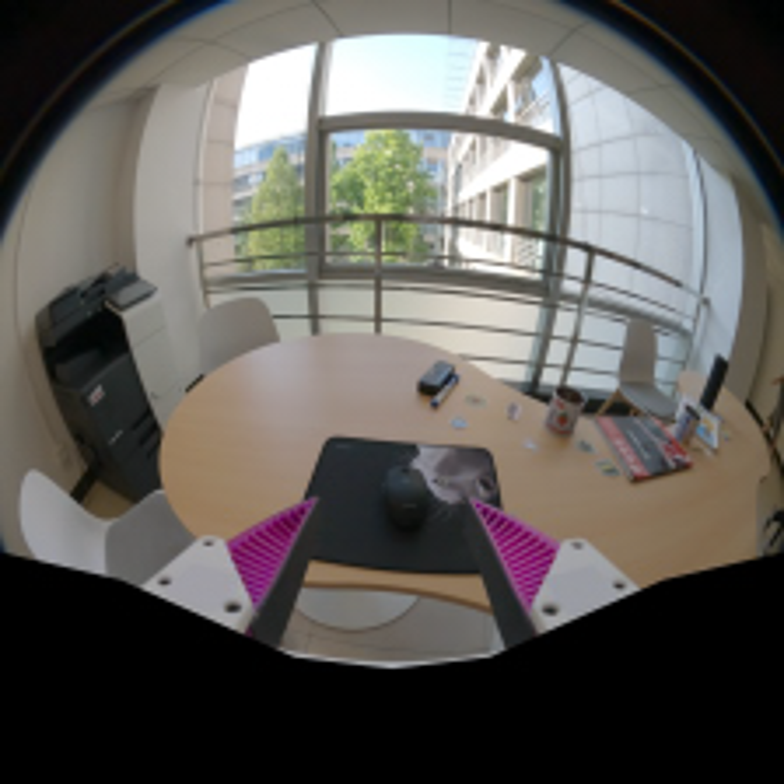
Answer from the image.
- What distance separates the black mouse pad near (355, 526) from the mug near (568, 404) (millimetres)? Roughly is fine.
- 451mm
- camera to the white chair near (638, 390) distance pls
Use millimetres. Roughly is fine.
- 1307mm
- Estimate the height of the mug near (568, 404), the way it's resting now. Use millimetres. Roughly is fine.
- 80mm
